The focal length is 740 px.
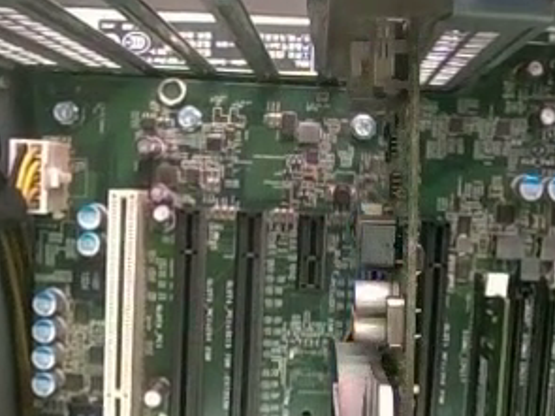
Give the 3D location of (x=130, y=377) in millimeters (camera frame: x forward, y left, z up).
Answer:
(244, 48, -56)

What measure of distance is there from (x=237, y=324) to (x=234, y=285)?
1.4cm

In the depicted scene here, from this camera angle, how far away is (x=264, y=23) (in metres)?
0.172

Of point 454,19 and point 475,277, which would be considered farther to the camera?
point 475,277

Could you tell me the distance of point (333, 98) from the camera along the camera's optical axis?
0.815ft

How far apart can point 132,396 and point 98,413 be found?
1.8cm

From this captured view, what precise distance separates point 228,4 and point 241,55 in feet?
0.191

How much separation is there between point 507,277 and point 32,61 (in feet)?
0.526

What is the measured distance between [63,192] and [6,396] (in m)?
0.072

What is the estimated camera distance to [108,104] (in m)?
0.254

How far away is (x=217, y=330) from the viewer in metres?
0.253

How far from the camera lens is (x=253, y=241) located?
0.251m

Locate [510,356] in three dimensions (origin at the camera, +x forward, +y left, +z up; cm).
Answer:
(24.4, -7.9, -5.0)

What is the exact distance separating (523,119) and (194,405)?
14.7cm

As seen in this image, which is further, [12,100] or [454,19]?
[12,100]

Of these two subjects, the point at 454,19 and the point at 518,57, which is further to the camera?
the point at 518,57

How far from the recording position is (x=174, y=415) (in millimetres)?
252

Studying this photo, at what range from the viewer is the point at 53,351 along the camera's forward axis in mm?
251

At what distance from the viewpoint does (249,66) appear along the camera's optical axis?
0.753 ft

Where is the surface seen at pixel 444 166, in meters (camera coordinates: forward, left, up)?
(0.246, -0.056, 0.014)

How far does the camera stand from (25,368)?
0.256 meters
